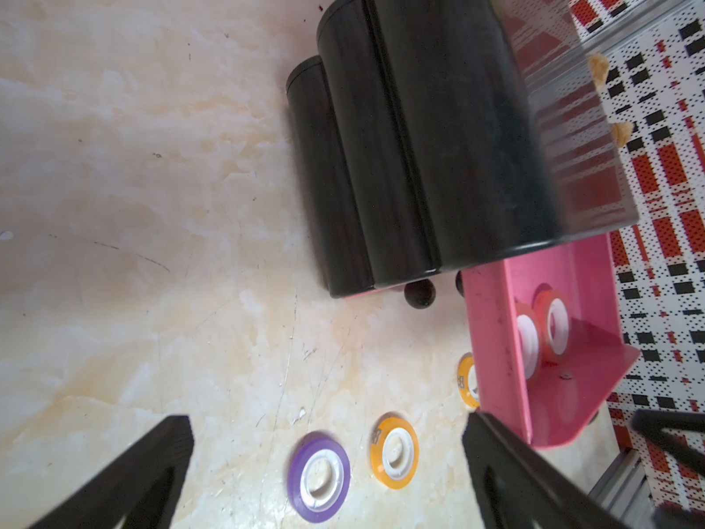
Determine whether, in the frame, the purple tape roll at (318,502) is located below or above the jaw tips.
below
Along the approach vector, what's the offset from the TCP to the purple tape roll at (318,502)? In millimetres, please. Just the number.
63
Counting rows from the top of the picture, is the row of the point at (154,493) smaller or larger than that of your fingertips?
larger
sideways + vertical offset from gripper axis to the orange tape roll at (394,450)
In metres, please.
right: 0.066, down: 0.189
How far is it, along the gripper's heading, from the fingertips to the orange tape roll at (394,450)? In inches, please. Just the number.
4.4
